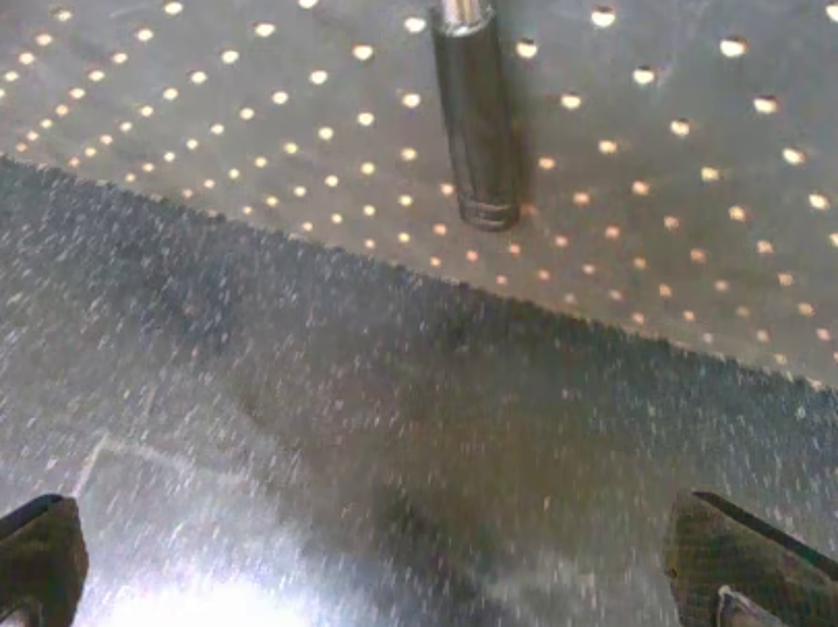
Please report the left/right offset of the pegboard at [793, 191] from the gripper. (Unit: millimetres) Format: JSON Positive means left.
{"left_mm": -99}
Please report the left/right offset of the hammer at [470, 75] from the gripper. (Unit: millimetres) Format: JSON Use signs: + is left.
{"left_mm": -20}
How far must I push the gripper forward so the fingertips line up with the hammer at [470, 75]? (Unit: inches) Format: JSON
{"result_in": 3.4}
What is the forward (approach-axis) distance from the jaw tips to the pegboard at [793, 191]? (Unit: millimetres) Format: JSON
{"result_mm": 85}
